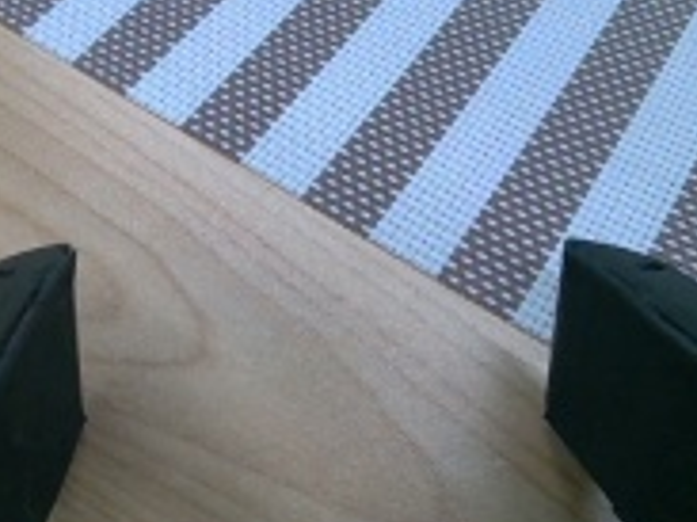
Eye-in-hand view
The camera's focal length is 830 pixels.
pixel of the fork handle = no fork handle visible
